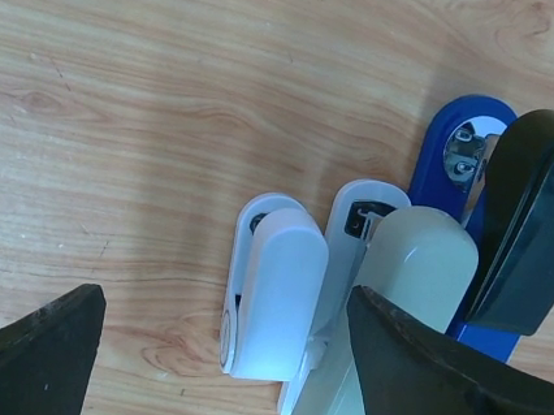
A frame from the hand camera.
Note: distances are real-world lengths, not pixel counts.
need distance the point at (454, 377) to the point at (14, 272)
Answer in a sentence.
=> The real-world distance between the point at (454, 377) and the point at (14, 272) is approximately 156 mm.
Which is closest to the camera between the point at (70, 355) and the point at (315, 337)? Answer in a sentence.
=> Of the point at (70, 355) and the point at (315, 337), the one in front from the camera's view is the point at (70, 355).
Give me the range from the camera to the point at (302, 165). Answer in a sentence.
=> The distance from the camera to the point at (302, 165) is 190 mm.
